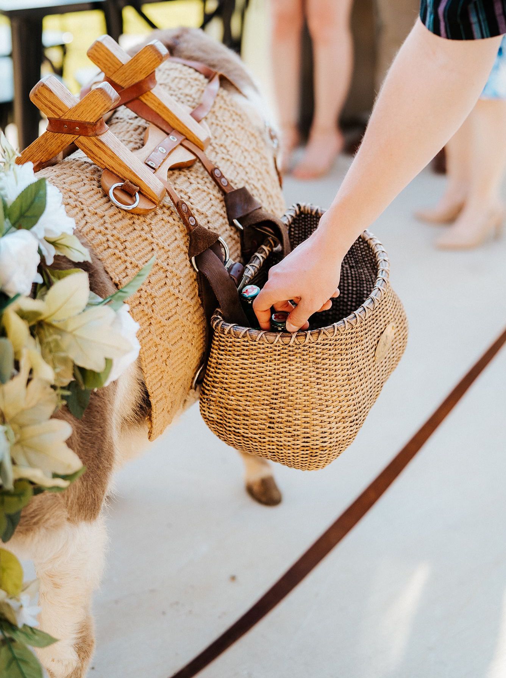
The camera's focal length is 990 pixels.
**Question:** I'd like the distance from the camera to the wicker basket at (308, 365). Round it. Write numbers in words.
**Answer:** four feet

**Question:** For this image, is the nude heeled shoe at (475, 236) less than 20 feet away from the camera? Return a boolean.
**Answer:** true

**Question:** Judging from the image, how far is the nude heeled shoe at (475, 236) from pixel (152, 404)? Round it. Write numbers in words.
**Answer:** five feet

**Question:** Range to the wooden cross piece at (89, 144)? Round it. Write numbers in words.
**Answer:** four feet

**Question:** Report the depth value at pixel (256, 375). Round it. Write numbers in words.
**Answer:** four feet

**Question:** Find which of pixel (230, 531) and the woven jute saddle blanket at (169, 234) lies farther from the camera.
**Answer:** pixel (230, 531)

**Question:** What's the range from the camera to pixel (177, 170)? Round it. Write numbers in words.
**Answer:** five feet

